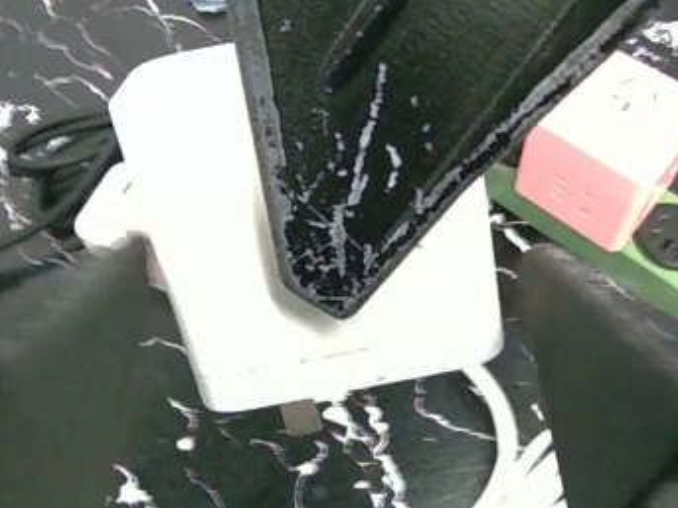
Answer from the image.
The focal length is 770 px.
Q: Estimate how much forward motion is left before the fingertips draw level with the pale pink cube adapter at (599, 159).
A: 13.2 cm more.
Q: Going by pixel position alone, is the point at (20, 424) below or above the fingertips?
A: The point at (20, 424) appears below the fingertips in the shot.
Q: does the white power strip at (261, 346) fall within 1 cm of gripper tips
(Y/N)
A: N
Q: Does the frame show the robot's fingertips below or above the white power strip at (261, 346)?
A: The robot's fingertips appear above the white power strip at (261, 346) in the frame.
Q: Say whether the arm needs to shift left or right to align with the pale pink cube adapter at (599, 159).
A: Going by the photo, right.
